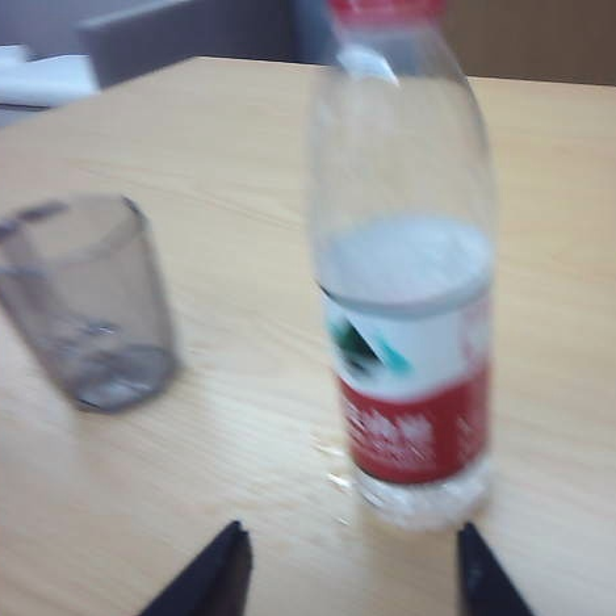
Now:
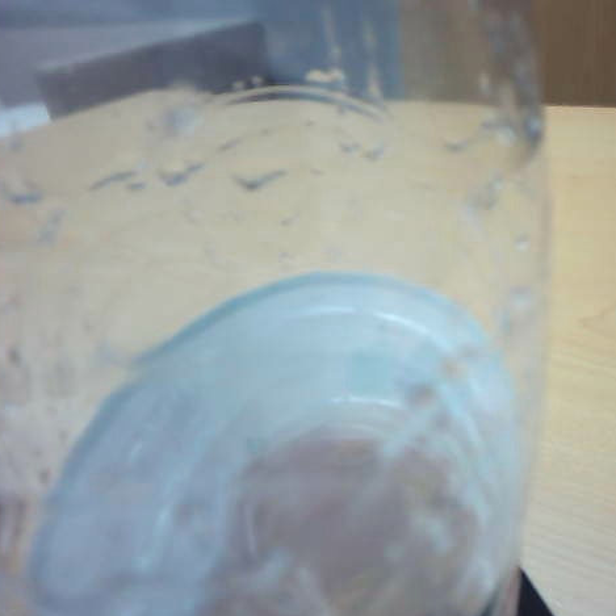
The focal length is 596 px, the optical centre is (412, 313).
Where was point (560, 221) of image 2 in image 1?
[545, 183]
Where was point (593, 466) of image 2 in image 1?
[543, 337]
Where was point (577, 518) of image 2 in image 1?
[529, 362]
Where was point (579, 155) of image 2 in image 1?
[568, 129]
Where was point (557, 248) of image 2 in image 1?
[540, 204]
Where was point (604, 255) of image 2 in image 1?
[573, 209]
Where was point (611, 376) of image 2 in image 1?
[563, 288]
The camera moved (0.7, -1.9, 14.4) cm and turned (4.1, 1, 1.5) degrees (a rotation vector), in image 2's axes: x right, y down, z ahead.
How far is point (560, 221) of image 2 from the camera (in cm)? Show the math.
Same point in image 1: (545, 183)
Lens distortion: small
Corrected for the turn = (545, 183) rotated by (-4.1, -1, -1.5) degrees = (530, 224)
Parallax in x = 530 - 560 = -30 px
Pixels from centre = 530 - 412 = 118 px
Depth = (focal length × move right - pixels from centre × move ahead) / parallax = (596 × 0.7 - 118 × 14.4) / (-30) = (417.2 - 1699.2) / (-30) = -1282 / (-30) = 42.7 cm
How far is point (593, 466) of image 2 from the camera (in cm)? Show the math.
Same point in image 1: (543, 337)
Lens distortion: small
Corrected for the turn = (543, 337) rotated by (-4.1, -1, -1.5) degrees = (534, 376)
Parallax in y = 376 - 466 = -90 px
Pixels from centre = 376 - 313 = 63 px
Depth = (focal length × move down - pixels from centre × move ahead) / parallax = (596 × (-1.9) - 63 × 14.4) / (-90) = (-1132.4 - 907.2) / (-90) = -2039.6 / (-90) = 22.7 cm
